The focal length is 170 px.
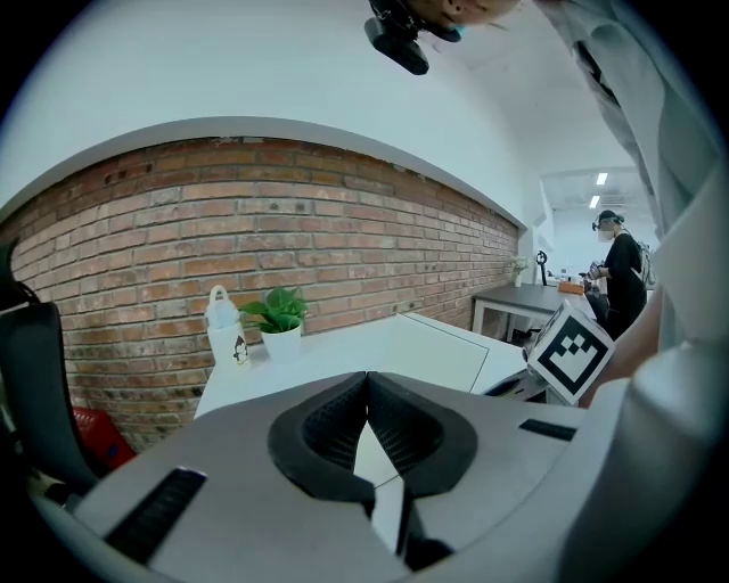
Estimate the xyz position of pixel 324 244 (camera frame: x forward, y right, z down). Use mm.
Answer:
(598, -149, -158)

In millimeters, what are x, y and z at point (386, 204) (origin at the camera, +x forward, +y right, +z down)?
(718, 94, -373)

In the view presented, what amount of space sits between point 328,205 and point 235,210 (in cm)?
31.8

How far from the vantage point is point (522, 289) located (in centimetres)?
134.8

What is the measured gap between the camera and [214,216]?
40.8 centimetres

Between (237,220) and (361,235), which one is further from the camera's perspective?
(361,235)

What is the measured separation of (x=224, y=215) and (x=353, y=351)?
0.58 metres

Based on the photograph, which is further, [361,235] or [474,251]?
[474,251]

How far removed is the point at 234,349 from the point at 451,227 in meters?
1.19

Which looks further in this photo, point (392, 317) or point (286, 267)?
point (392, 317)

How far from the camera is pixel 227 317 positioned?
1.081 ft

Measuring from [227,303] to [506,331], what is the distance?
2.82 metres

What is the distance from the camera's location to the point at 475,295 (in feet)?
3.92

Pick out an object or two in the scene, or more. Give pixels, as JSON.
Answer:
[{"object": "person", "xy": [621, 268]}, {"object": "notebook", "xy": [445, 353]}]

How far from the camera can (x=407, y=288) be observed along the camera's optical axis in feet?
2.72

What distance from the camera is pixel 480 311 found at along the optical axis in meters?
1.18

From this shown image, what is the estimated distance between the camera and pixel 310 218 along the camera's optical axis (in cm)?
56.3

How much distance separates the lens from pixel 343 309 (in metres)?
0.67
